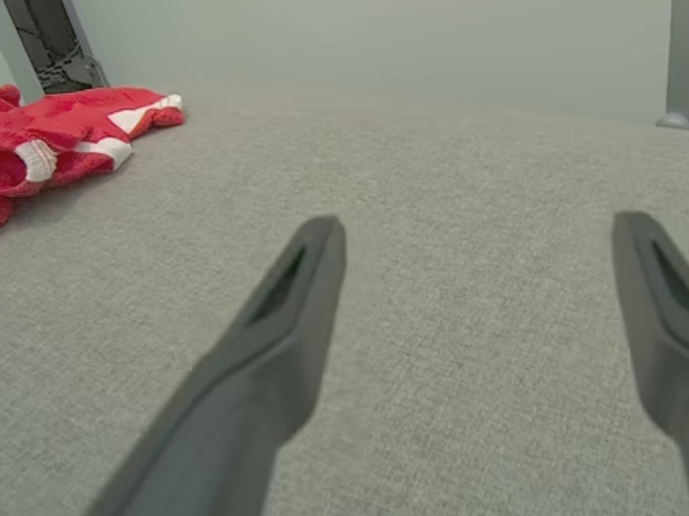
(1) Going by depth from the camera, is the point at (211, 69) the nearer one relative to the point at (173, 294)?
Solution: no
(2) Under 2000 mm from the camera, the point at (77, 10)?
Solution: yes
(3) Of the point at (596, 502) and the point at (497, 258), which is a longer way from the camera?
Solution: point at (497, 258)
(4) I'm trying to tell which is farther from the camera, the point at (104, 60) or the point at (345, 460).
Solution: point at (104, 60)
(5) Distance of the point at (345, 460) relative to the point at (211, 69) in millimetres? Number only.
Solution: 902
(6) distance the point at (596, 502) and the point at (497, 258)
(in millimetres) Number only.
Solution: 128
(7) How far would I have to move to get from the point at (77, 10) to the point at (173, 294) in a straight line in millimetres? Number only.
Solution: 984
